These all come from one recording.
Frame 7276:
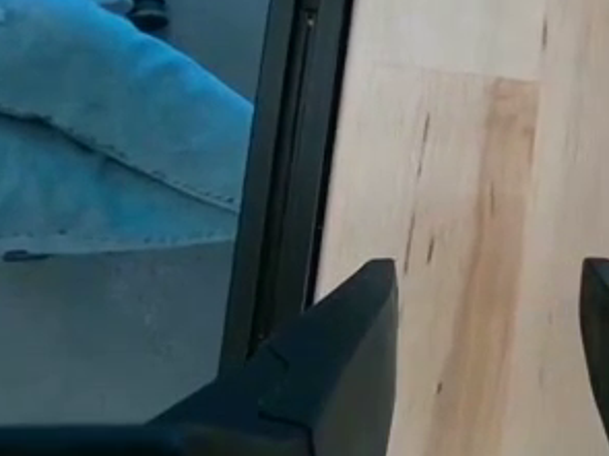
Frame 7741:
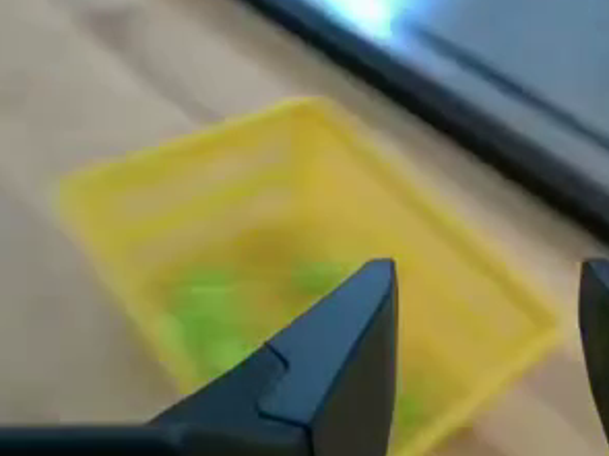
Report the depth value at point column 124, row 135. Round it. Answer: 14 inches
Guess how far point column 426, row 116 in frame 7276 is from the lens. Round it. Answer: 7 inches
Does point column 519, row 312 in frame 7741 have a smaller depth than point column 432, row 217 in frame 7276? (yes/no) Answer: no
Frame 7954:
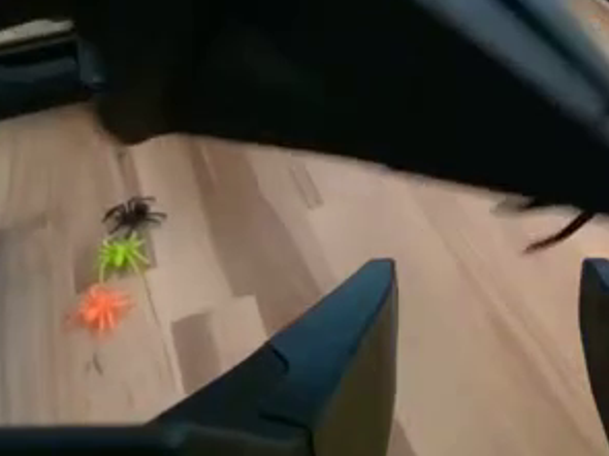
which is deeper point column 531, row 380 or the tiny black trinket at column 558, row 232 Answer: the tiny black trinket at column 558, row 232
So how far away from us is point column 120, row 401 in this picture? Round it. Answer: 14 inches
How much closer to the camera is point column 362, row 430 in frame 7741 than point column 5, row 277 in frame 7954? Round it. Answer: 13 inches
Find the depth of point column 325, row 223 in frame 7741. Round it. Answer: 12 inches
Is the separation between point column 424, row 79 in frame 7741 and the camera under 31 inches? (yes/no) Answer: yes
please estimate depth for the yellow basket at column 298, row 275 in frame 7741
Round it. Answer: 12 inches
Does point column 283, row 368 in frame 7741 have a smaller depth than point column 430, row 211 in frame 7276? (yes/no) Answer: yes
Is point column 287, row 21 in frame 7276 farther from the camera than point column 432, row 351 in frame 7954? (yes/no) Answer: no
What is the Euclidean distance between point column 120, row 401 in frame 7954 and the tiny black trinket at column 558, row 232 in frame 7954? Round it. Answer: 10 inches
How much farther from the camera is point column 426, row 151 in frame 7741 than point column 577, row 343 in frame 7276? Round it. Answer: 8 inches
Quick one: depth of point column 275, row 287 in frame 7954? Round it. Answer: 15 inches
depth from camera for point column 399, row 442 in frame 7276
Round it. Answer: 7 inches
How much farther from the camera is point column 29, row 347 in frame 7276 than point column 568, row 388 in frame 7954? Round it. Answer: 33 inches
